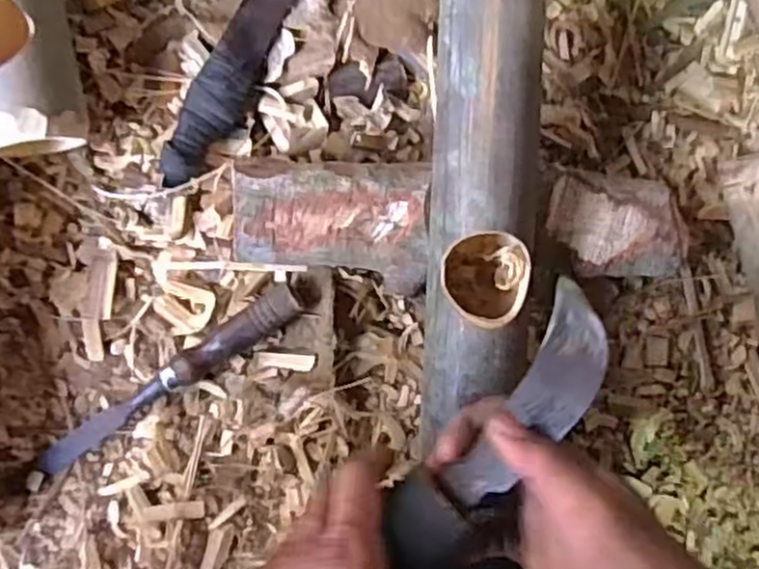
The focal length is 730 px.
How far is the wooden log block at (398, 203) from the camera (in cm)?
54.1
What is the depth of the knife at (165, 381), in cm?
52.1
